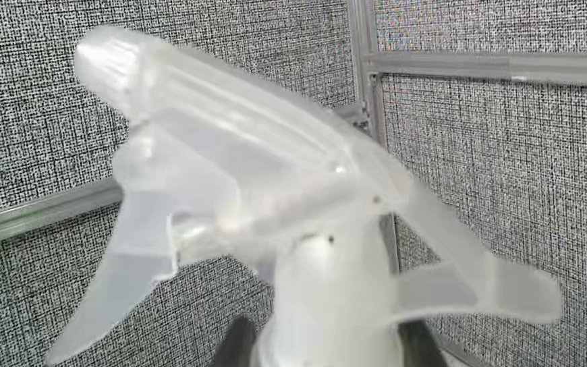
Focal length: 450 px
**Question:** What distance is point <72, 118> from the camera at? Round it.
**Answer:** 0.59 meters

**Question:** Tell me the distance between the camera and point <272, 42>. Round it.
**Answer:** 0.72 meters

**Question:** How far is point <332, 357> to point <451, 176>? Round it.
**Answer:** 0.72 meters

